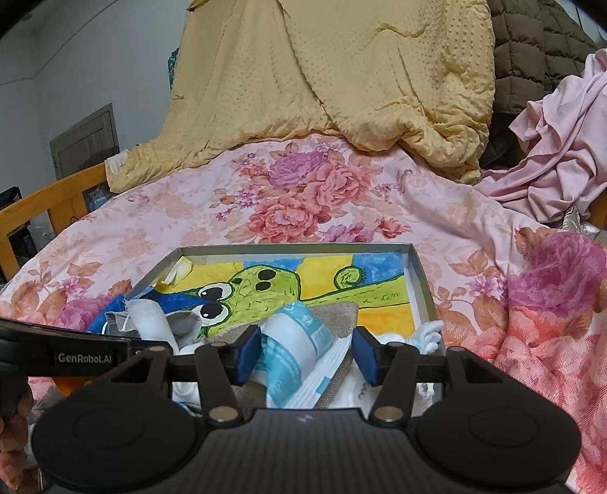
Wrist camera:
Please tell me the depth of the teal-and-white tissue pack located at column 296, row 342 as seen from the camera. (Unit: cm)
12.8 centimeters
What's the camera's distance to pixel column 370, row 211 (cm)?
46.5 centimeters
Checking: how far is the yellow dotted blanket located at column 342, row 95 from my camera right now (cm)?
64.3 centimeters
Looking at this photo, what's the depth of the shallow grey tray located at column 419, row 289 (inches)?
11.4 inches
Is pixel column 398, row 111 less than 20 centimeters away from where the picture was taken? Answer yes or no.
no
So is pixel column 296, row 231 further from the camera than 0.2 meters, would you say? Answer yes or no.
yes
